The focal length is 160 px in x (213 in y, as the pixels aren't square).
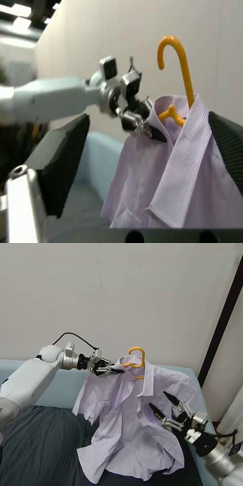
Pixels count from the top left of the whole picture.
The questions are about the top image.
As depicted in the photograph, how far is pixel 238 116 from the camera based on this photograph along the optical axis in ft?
1.836

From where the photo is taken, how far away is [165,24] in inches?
31.27

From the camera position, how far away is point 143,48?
92.2 cm

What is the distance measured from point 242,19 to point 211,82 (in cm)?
18.4

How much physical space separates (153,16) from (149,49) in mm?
126

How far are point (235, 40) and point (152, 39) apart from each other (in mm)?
413

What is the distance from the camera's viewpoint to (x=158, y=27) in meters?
0.832

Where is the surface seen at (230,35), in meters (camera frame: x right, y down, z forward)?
(0.393, -0.232, 0.556)

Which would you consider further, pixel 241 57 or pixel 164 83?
pixel 164 83

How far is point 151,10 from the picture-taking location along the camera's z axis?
2.835 ft

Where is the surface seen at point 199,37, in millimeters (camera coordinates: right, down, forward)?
(323, -259, 650)

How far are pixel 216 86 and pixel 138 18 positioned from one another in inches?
21.52

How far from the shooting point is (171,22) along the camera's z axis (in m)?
0.767

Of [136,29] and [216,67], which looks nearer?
[216,67]

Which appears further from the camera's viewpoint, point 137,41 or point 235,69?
point 137,41

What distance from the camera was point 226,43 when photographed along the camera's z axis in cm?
56.9

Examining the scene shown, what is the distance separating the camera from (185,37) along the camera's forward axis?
0.707 m
